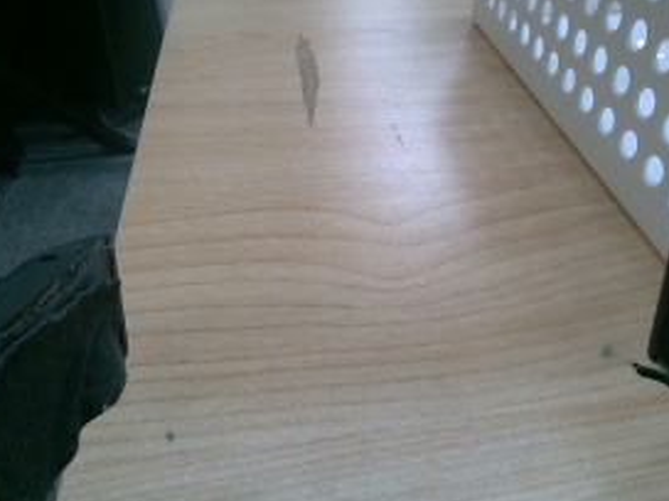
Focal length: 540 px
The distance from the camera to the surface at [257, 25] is 303 millimeters.
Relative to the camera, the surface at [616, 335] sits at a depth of 153 millimeters.
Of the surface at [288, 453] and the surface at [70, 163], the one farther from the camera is the surface at [70, 163].
